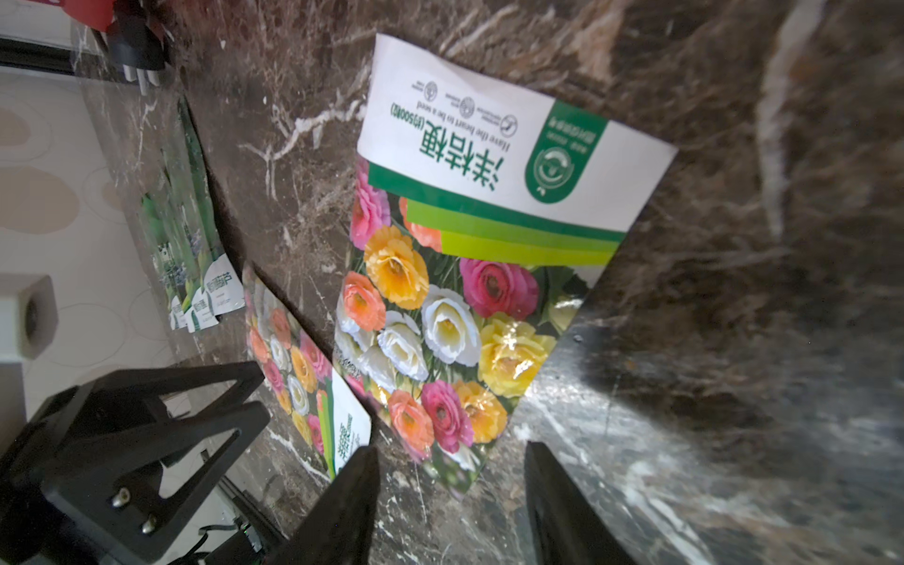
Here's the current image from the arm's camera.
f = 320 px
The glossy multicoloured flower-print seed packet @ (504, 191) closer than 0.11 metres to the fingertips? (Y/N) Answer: Y
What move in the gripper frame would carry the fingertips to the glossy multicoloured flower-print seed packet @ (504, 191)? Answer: 0.018 metres to the right, 0.065 metres up, 0.047 metres forward
